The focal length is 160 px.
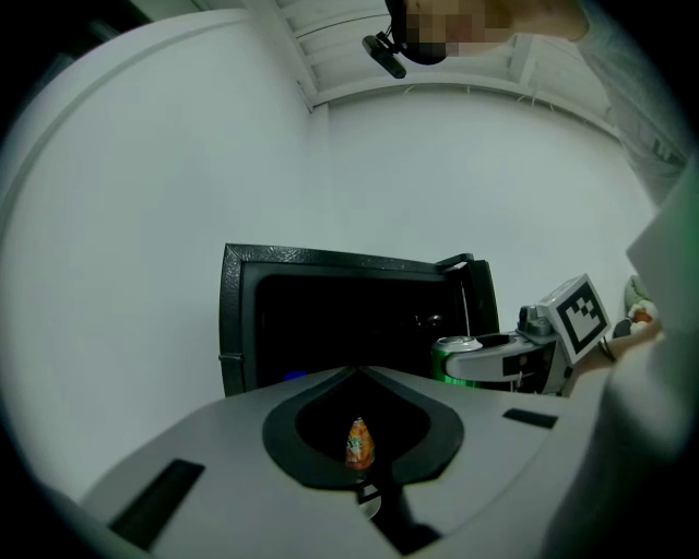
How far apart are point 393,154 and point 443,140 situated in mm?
375

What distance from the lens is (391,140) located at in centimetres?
85.7

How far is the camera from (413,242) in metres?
0.73

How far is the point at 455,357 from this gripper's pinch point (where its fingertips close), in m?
0.12

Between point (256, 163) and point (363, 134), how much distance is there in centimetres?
81.5

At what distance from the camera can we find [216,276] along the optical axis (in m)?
0.36

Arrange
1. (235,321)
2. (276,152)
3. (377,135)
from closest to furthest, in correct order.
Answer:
(235,321) < (276,152) < (377,135)

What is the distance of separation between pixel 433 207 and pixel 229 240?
2.822ft

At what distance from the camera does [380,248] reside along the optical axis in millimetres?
753

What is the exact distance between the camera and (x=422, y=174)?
77.4 centimetres

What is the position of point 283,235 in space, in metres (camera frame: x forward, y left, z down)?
(0.663, 0.288, -0.193)

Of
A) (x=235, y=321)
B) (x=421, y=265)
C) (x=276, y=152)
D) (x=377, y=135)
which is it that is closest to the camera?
(x=235, y=321)

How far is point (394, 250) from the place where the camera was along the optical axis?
0.74 m

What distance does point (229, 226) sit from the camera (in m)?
0.41

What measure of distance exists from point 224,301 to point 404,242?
0.73 m

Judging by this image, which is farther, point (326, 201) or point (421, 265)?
point (326, 201)

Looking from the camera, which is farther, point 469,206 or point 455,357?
point 469,206

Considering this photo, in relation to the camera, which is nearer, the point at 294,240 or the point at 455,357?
the point at 455,357

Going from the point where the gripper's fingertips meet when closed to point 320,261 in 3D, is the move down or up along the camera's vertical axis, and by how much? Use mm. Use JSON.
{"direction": "up", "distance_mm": 74}

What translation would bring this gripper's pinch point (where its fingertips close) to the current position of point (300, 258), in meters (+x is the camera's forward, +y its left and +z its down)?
(0.061, 0.061, -0.077)

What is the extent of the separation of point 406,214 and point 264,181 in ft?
2.14

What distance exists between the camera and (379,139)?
87.6 centimetres

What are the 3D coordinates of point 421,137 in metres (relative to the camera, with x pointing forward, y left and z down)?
(0.822, -0.457, -0.935)

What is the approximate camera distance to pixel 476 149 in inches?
28.68

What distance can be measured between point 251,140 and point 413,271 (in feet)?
2.48

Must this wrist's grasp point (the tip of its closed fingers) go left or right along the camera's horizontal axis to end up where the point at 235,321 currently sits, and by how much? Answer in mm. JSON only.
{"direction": "left", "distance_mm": 113}

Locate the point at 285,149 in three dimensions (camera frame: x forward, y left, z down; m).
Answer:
(0.696, 0.341, -0.691)
